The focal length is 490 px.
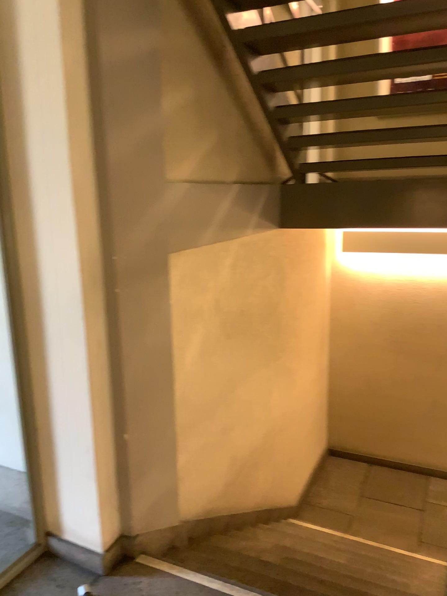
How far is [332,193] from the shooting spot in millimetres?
3906

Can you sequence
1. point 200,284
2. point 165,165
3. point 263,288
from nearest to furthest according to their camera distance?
1. point 165,165
2. point 200,284
3. point 263,288

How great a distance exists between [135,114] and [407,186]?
2.26m

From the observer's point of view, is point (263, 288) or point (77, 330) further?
point (263, 288)

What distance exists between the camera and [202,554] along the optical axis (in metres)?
2.79

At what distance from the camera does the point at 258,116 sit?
3.39 metres

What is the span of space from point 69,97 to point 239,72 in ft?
4.90

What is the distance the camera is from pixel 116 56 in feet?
6.76

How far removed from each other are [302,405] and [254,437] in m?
1.06

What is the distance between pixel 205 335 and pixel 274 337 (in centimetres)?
109

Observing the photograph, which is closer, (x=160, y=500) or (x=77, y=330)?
(x=77, y=330)

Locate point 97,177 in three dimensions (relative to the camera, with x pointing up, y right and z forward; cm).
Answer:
(50, -54, 214)

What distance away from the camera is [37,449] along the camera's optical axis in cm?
240

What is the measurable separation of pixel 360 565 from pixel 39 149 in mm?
3115

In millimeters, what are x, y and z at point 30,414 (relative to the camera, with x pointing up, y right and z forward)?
(-604, -945, 2432)

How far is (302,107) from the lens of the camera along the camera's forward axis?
323 centimetres

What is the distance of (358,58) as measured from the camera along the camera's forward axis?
110 inches

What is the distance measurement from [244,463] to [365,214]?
217cm

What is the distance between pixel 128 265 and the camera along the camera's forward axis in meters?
2.33

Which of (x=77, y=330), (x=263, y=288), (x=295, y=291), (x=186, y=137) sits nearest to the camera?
(x=77, y=330)

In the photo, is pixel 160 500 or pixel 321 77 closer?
pixel 160 500

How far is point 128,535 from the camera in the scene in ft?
8.18

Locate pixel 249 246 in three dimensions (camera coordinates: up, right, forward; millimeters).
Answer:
(342, 204, 3795)
